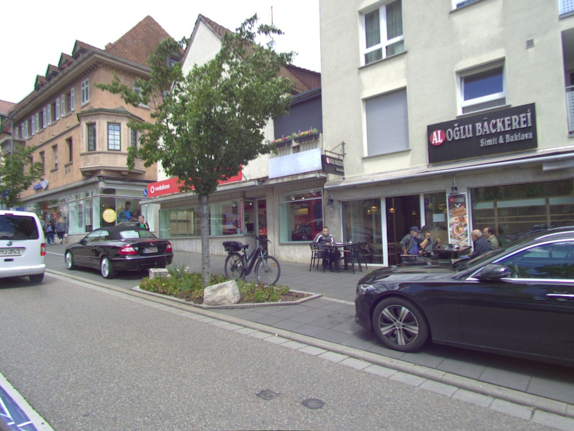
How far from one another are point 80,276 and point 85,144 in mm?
12482

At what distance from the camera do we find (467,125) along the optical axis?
9.10 metres

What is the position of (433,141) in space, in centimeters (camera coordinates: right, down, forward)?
(387, -190, 954)

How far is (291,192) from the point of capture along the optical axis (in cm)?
1290

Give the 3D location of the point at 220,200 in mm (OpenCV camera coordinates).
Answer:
(-2891, -638, 15439)

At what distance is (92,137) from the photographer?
2032cm

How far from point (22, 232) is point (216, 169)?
16.4 ft

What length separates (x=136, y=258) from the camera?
31.0 ft

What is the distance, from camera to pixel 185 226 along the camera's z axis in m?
23.8

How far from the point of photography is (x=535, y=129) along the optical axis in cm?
819

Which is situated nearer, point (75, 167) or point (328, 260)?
point (328, 260)

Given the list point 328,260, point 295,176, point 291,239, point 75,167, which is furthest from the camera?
point 75,167

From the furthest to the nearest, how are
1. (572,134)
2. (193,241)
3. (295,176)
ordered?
(193,241), (295,176), (572,134)

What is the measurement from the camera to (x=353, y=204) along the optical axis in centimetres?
1230

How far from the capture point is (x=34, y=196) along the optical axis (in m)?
26.1

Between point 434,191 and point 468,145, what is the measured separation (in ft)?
4.61

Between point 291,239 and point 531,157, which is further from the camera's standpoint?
point 291,239

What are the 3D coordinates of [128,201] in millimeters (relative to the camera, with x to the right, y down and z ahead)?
(-9492, -802, 21246)

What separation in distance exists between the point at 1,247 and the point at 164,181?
1086 centimetres

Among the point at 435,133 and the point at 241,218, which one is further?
the point at 241,218

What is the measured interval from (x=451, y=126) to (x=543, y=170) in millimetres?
2295

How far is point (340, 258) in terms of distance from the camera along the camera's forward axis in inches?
402

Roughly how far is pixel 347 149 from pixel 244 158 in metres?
4.53
